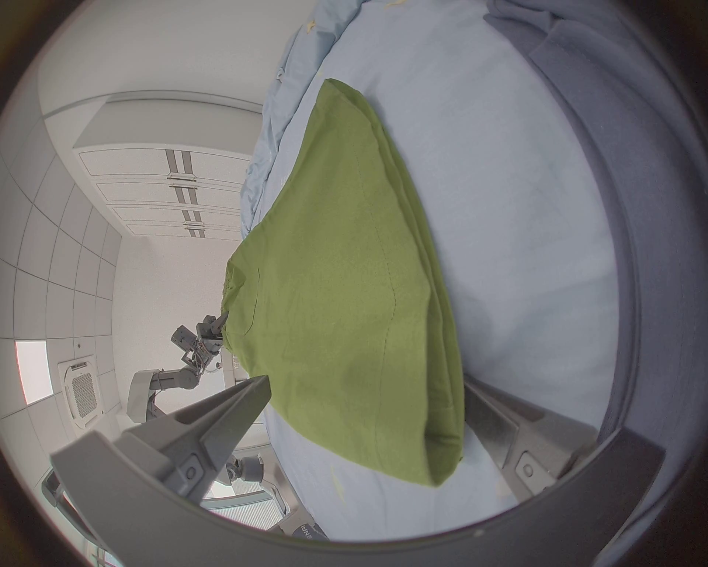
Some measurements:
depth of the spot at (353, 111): 11 cm
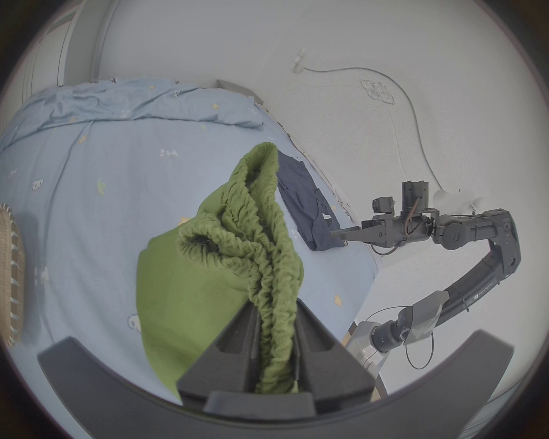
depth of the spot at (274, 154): 10 cm
